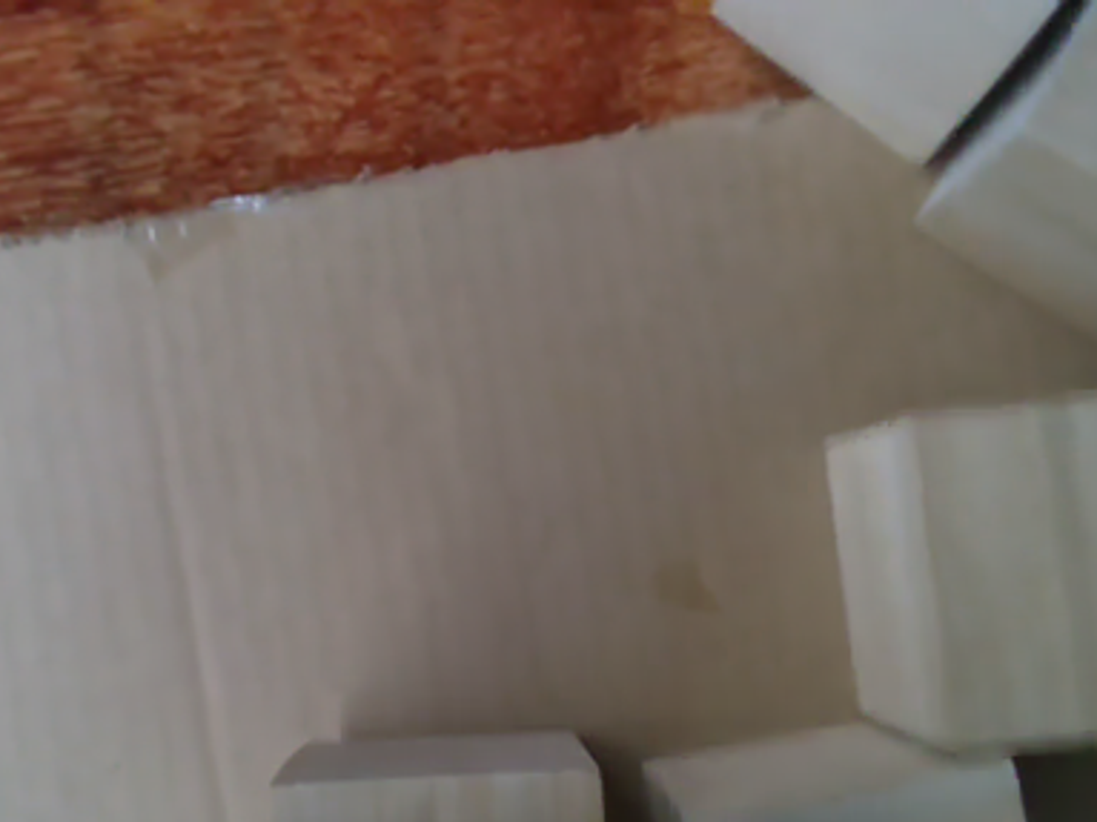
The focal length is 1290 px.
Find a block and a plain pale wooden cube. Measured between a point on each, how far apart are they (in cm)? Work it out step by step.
Block: at (1041, 534), depth ≈ 23.7 cm
Plain pale wooden cube: at (431, 817), depth ≈ 21.6 cm
Offset in the image plane ≈ 12.0 cm
Depth offset = 23.7 − 21.6 = 2.1 cm
Total distance = √(offset in the image plane² + depth offset²) = √(12.0² + 2.1²) = 12.2 cm
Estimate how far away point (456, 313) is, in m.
0.299
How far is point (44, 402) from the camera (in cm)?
29.8
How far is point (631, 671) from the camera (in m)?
0.295
